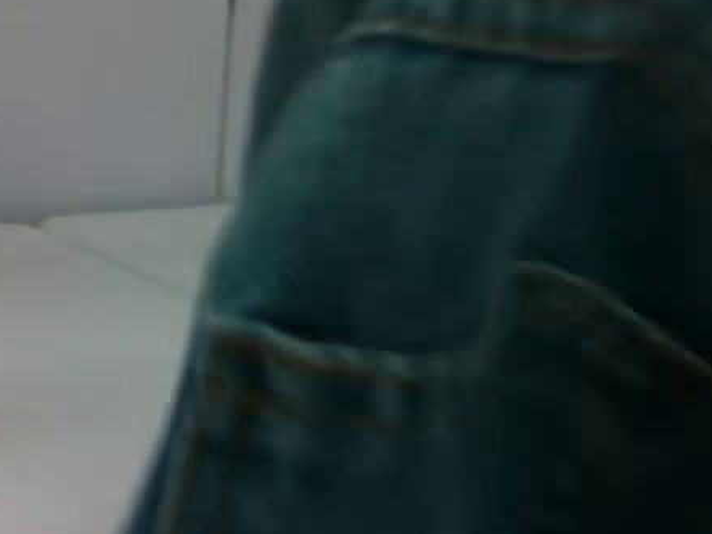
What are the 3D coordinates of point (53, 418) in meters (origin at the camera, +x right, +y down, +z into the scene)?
(-0.133, 0.067, 0.434)

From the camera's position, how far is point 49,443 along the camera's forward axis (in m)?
0.41

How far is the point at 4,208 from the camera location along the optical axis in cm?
78.3

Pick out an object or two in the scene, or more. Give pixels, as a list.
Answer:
- shorts (505, 340)

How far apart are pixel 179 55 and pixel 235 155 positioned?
0.11m

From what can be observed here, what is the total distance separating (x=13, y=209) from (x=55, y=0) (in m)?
0.17

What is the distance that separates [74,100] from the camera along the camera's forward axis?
795 millimetres

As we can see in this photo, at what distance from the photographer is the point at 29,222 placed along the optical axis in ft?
2.62

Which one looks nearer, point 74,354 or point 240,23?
point 74,354

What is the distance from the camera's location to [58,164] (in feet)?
2.64

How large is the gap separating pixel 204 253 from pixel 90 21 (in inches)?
8.30

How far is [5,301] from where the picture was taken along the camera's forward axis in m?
0.58

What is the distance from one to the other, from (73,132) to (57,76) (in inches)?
1.87

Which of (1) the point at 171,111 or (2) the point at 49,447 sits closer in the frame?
(2) the point at 49,447

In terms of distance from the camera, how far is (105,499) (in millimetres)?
371

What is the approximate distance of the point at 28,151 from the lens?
30.84 inches

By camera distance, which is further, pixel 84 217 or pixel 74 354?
pixel 84 217

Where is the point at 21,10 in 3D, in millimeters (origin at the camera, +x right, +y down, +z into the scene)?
(-250, -192, 747)
